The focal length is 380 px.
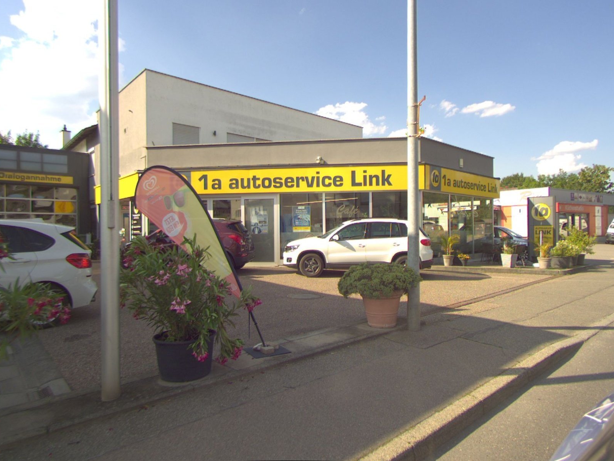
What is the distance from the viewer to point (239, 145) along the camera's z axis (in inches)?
518

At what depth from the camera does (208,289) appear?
856cm

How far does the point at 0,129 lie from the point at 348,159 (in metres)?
44.0

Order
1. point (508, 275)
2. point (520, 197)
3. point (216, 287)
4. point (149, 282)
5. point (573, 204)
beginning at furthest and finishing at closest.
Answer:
point (520, 197)
point (573, 204)
point (508, 275)
point (149, 282)
point (216, 287)

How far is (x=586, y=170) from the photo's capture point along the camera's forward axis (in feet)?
226

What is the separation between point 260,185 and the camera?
42.3 ft

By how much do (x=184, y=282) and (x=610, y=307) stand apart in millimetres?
8865

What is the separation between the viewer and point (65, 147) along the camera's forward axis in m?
21.6

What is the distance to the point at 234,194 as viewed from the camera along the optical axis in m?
13.2

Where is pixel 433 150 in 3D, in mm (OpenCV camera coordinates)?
(4286, -2612, 13160)

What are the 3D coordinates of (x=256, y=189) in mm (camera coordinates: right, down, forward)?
(-1752, -1334, 12951)

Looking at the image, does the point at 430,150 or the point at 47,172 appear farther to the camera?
the point at 47,172

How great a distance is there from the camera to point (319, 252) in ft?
35.3

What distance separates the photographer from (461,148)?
14639mm

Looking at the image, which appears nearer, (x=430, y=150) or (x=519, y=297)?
(x=519, y=297)

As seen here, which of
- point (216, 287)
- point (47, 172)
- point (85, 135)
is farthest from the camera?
point (85, 135)

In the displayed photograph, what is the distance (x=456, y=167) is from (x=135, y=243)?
1280 cm

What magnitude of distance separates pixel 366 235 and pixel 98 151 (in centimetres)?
1438

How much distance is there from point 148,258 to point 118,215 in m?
0.43

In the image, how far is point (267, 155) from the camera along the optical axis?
13.1 metres

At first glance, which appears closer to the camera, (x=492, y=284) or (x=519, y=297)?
(x=519, y=297)

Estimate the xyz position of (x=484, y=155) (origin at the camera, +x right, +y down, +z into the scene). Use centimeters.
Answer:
(730, -297, 1597)

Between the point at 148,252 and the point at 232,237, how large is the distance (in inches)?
317
